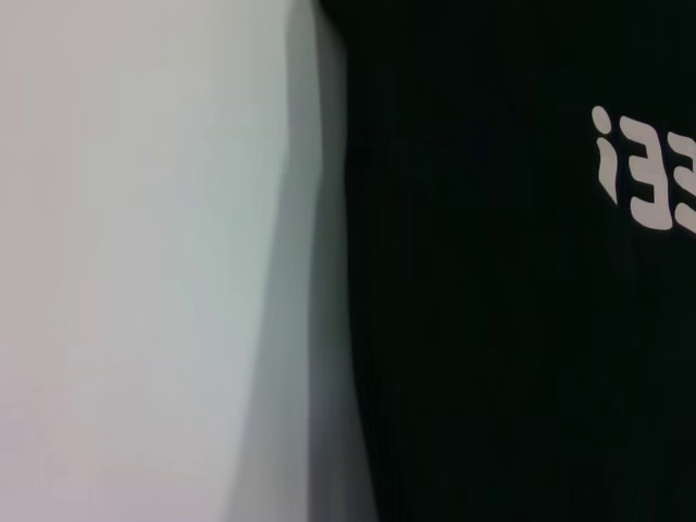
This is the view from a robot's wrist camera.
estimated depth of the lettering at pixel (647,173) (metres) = 0.311
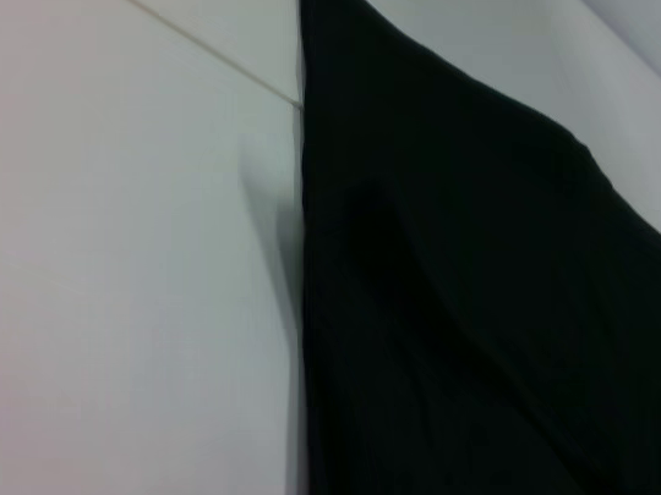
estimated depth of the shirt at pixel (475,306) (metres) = 0.355
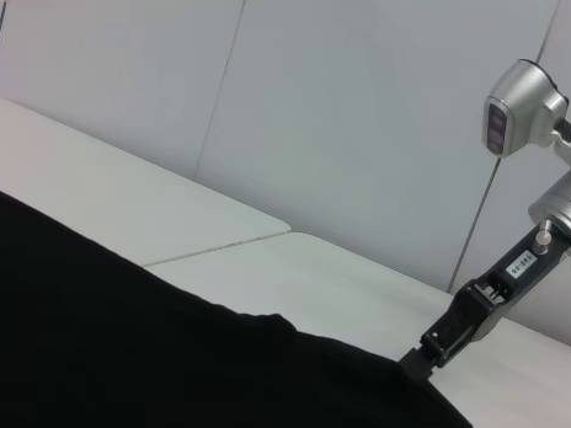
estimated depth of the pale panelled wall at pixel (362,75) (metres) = 0.875
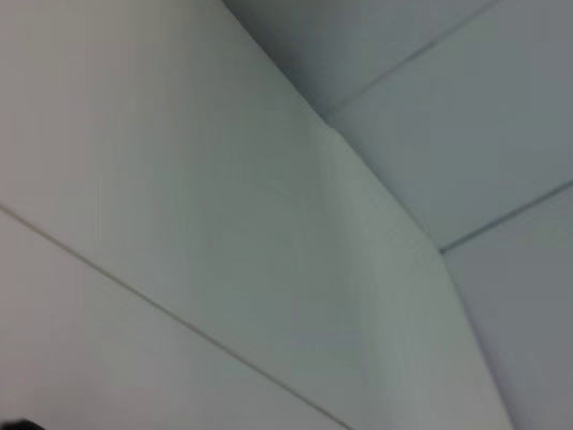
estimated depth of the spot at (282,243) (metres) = 0.609
